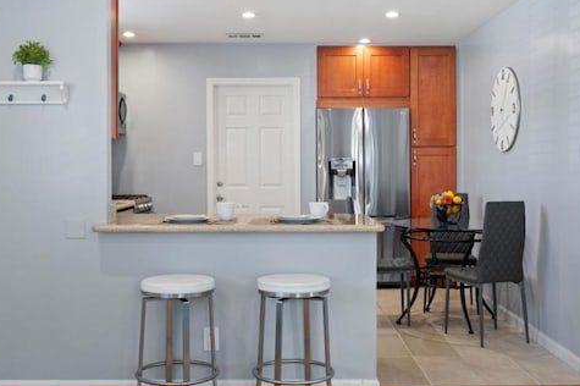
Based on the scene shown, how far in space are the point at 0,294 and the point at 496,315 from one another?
3339 mm

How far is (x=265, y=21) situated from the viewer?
19.1 ft

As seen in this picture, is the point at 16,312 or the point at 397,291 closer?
the point at 16,312

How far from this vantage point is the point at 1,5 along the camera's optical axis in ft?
12.2

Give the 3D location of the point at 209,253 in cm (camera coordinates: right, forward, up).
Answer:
(-41, 373, -31)

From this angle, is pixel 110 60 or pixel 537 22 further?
pixel 537 22

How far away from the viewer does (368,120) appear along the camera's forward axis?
684 centimetres

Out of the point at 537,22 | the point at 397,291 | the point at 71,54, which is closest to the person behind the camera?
the point at 71,54

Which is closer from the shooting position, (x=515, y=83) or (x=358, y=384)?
(x=358, y=384)

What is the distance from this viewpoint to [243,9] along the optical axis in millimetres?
5375

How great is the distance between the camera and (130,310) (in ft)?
12.2

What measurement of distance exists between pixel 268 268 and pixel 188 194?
10.8 ft

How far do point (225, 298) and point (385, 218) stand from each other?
3.35 metres

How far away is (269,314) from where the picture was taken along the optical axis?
3.73 m

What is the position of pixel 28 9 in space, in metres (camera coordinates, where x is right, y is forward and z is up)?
(-1.34, 3.71, 0.94)

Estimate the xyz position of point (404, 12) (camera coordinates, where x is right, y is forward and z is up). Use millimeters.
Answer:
(887, 5570, 1392)

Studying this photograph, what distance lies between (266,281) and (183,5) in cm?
265

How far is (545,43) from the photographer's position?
4595 millimetres

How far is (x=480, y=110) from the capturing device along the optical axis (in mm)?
6202

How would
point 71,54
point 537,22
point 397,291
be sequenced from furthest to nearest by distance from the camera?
point 397,291, point 537,22, point 71,54

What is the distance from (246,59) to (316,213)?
3.31 metres

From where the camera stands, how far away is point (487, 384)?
12.8 feet

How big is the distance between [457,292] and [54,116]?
4156mm
